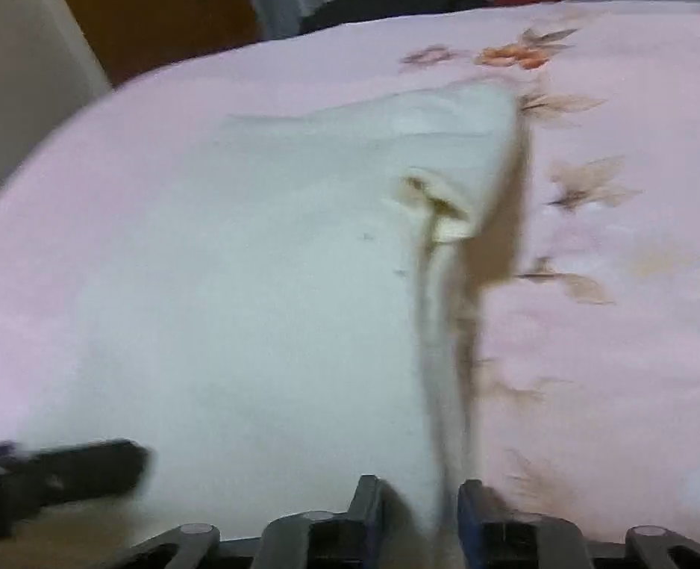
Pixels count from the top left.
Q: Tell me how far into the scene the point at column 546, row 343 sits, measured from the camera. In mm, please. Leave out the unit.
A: 184
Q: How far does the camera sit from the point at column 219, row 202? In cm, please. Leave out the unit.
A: 25.1
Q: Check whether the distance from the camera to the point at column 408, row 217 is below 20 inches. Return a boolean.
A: True
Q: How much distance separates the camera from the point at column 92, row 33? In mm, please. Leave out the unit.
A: 2139
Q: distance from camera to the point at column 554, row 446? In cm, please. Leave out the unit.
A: 15.5
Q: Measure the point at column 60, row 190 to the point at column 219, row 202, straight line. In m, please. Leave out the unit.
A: 0.296
